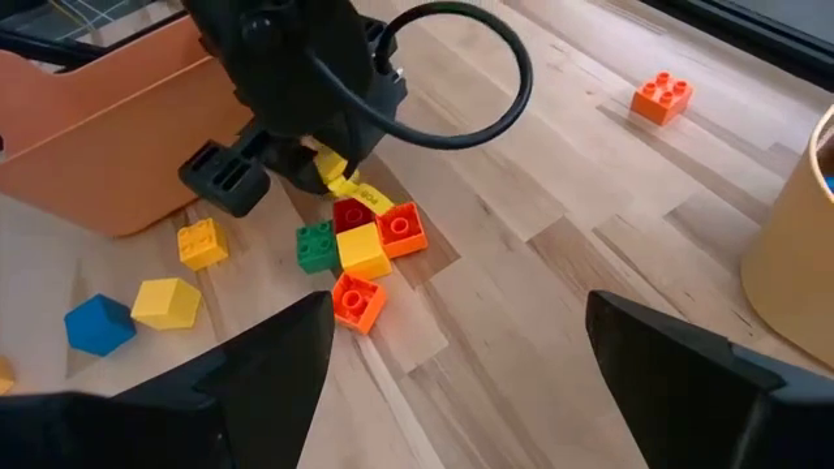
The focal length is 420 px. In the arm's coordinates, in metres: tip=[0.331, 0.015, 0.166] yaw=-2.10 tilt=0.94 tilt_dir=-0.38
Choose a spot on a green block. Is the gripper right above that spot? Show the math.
Green block: at (317, 252)
Spot straight below the gripper: (502, 419)
Error right in the image ≈ -0.125 m
Error up in the image ≈ 0.117 m
Image right, in the arm's axes = (cos(yaw), sin(yaw)) = (cos(-2.10), sin(-2.10)) = (-0.505, -0.863)
Image up, in the arm's axes = (-sin(yaw), cos(yaw)) = (0.863, -0.505)
Move = error right * image right + error up * image up = -0.125 * (-0.505, -0.863) + 0.117 * (0.863, -0.505) = (0.164, 0.049) m
Goal = tip + move = (0.331, 0.015) + (0.164, 0.049) = (0.495, 0.064) m
Distance to move = sqrt(0.164^2 + 0.049^2) = 0.171 m
Lined up (within 0.02 m)? 0.171 >= 0.02, so no
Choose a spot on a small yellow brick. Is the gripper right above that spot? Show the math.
Small yellow brick: at (201, 239)
Spot straight below the gripper: (502, 419)
Error right in the image ≈ -0.226 m
Error up in the image ≈ 0.138 m
Image right, in the arm's axes = (cos(yaw), sin(yaw)) = (cos(-2.10), sin(-2.10)) = (-0.505, -0.863)
Image up, in the arm's axes = (-sin(yaw), cos(yaw)) = (0.863, -0.505)
Move = error right * image right + error up * image up = -0.226 * (-0.505, -0.863) + 0.138 * (0.863, -0.505) = (0.233, 0.125) m
Goal = tip + move = (0.331, 0.015) + (0.233, 0.125) = (0.564, 0.140) m
Distance to move = sqrt(0.233^2 + 0.125^2) = 0.264 m
Lined up (within 0.02 m)? 0.264 >= 0.02, so no
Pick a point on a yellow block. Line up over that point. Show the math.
Yellow block: at (166, 305)
Spot straight below the gripper: (502, 419)
Error right in the image ≈ -0.231 m
Error up in the image ≈ 0.077 m
Image right, in the arm's axes = (cos(yaw), sin(yaw)) = (cos(-2.10), sin(-2.10)) = (-0.505, -0.863)
Image up, in the arm's axes = (-sin(yaw), cos(yaw)) = (0.863, -0.505)
Move = error right * image right + error up * image up = -0.231 * (-0.505, -0.863) + 0.077 * (0.863, -0.505) = (0.183, 0.160) m
Goal = tip + move = (0.331, 0.015) + (0.183, 0.160) = (0.514, 0.175) m
Distance to move = sqrt(0.183^2 + 0.160^2) = 0.243 m
Lined up before moving (within 0.02 m)? 0.243 >= 0.02, so no
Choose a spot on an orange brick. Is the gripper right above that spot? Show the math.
Orange brick: at (665, 93)
Spot straight below the gripper: (502, 419)
Error right in the image ≈ 0.153 m
Error up in the image ≈ 0.233 m
Image right, in the arm's axes = (cos(yaw), sin(yaw)) = (cos(-2.10), sin(-2.10)) = (-0.505, -0.863)
Image up, in the arm's axes = (-sin(yaw), cos(yaw)) = (0.863, -0.505)
Move = error right * image right + error up * image up = 0.153 * (-0.505, -0.863) + 0.233 * (0.863, -0.505) = (0.124, -0.250) m
Goal = tip + move = (0.331, 0.015) + (0.124, -0.250) = (0.455, -0.235) m
Distance to move = sqrt(0.124^2 + (-0.250)^2) = 0.279 m
Lined up (within 0.02 m)? 0.279 >= 0.02, so no
